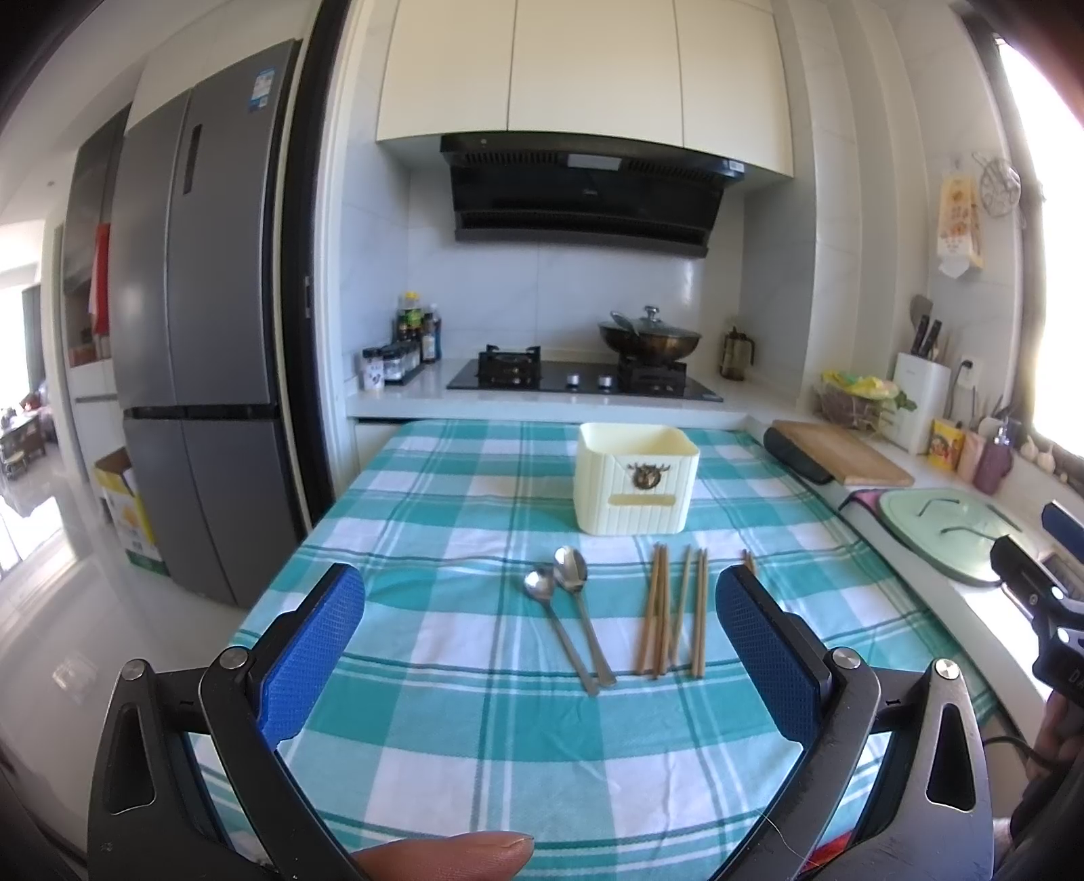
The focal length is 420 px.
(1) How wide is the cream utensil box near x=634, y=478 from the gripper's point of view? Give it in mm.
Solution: Maybe 164 millimetres.
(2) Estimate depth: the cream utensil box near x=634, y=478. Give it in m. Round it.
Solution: Roughly 0.53 metres.
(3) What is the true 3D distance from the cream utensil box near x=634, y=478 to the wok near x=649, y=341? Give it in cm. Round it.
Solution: Roughly 67 centimetres.
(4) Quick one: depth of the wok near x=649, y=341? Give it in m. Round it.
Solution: Approximately 1.09 metres.
